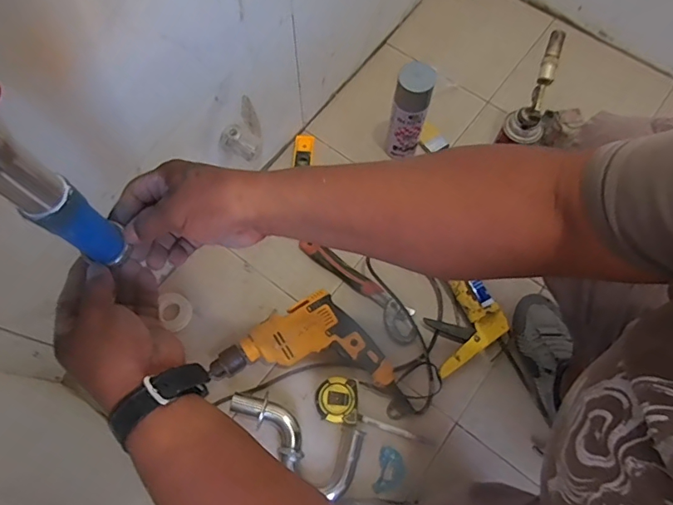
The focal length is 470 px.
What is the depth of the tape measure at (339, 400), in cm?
77.4
